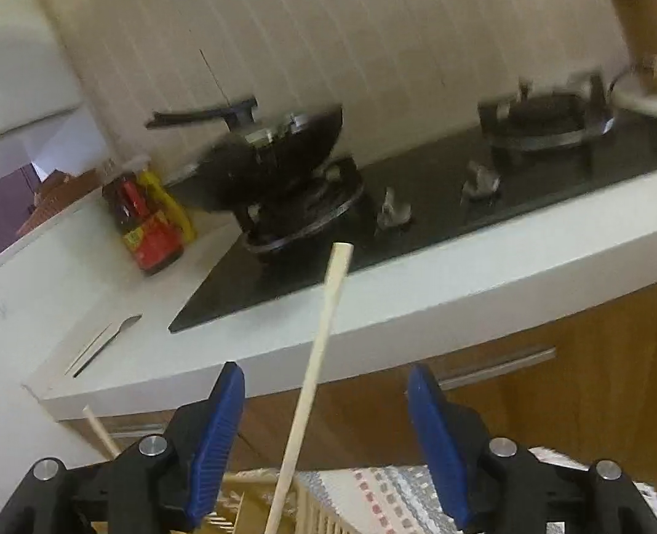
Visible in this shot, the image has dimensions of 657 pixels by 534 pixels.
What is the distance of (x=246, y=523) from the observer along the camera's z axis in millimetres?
158

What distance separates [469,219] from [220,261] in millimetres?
413

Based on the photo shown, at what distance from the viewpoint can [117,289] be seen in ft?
2.557

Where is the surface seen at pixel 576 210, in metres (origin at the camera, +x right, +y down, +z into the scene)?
(0.218, -0.052, 0.280)

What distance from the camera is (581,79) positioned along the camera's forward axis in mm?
429

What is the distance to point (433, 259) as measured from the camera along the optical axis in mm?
324

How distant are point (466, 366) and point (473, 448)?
25.6cm

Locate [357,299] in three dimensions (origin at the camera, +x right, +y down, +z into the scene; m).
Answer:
(0.025, 0.028, 0.328)

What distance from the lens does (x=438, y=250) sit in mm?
334

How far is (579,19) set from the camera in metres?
0.551

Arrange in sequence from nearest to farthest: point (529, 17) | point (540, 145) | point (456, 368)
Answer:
point (456, 368) < point (540, 145) < point (529, 17)

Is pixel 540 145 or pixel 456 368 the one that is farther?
pixel 540 145

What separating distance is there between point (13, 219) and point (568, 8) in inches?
70.57

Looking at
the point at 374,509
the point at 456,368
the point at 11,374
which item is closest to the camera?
the point at 374,509

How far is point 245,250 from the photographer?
1.977 ft

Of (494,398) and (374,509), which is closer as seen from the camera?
(374,509)

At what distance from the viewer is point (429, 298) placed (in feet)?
0.921

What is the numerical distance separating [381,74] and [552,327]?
0.631m

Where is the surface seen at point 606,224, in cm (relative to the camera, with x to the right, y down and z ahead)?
(22.3, -3.6, 24.3)

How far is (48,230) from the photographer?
0.638 meters

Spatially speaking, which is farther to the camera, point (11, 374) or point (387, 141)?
point (387, 141)

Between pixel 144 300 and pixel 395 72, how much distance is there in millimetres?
679

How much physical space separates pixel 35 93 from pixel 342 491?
1.017 metres
